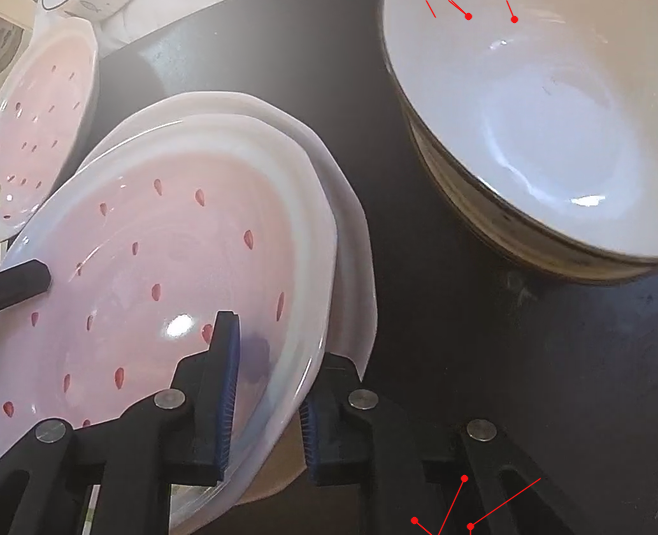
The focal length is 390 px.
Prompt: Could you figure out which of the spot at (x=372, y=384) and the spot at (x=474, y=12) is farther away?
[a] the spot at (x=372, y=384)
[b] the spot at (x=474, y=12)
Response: [a] the spot at (x=372, y=384)

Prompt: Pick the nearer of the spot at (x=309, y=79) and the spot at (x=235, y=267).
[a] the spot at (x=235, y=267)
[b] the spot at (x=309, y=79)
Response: [a] the spot at (x=235, y=267)

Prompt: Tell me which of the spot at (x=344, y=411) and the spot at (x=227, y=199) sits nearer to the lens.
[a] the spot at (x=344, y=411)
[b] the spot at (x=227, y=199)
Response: [a] the spot at (x=344, y=411)

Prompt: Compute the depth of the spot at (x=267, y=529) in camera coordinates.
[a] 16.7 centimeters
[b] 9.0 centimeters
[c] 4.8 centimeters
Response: [a] 16.7 centimeters

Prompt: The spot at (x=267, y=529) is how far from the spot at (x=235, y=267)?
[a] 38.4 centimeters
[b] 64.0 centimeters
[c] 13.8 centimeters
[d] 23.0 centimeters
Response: [c] 13.8 centimeters

